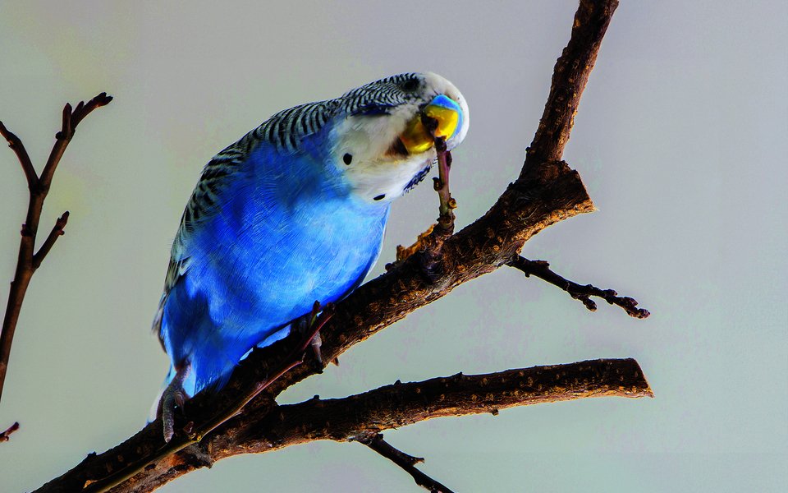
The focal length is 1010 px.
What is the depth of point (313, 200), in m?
0.31
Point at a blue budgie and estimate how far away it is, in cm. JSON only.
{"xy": [294, 218], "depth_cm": 31.6}
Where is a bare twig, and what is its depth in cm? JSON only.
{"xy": [577, 289], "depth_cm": 28.5}
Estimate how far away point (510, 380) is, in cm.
29.7
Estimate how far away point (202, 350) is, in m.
0.34
